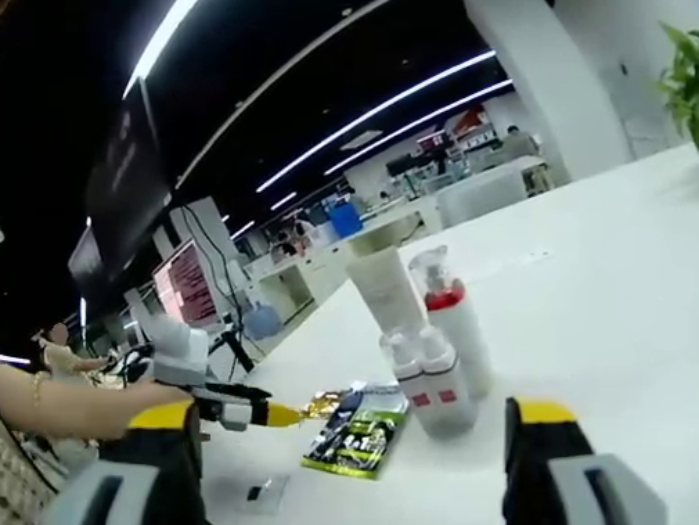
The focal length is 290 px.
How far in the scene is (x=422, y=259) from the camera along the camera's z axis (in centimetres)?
27.1

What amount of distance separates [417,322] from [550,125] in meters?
2.59

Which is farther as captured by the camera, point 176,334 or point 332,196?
point 332,196

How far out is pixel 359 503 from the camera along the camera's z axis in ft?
0.66

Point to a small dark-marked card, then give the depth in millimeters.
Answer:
(262, 496), 247 millimeters

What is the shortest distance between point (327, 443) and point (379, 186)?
543.1cm

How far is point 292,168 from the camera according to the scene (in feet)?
17.00

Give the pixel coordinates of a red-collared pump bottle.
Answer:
(454, 327)

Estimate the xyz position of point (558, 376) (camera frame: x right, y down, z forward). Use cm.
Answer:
(21.5, 11.4, 22.4)

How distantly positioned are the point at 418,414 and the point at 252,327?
3.69 meters

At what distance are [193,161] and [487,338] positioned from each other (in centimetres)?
409.9

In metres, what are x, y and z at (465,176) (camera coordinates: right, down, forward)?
(1.415, -1.061, 3.249)

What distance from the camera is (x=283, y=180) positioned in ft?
17.20

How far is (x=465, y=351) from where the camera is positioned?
0.26 m

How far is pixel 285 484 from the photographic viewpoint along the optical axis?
26.0 cm

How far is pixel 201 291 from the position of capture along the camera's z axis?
0.66 metres

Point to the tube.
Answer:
(384, 291)

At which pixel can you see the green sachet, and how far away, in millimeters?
(357, 432), 301 millimeters

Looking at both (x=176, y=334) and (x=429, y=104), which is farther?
(x=429, y=104)

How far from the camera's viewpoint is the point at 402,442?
26.0cm
